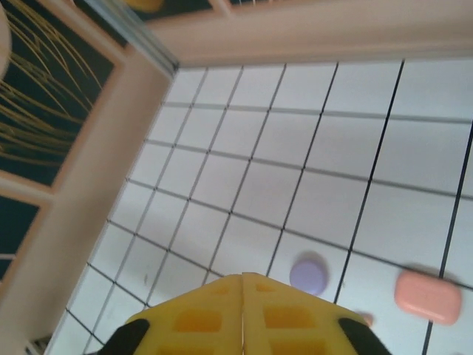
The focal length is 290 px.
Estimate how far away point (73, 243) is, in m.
0.664
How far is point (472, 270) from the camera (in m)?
0.314
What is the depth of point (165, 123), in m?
0.675
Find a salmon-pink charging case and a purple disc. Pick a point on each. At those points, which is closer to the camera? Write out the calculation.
Salmon-pink charging case: pixel (432, 299), depth ≈ 30.6 cm
Purple disc: pixel (307, 276), depth ≈ 37.7 cm
Depths: 30.6 < 37.7
Closer: salmon-pink charging case
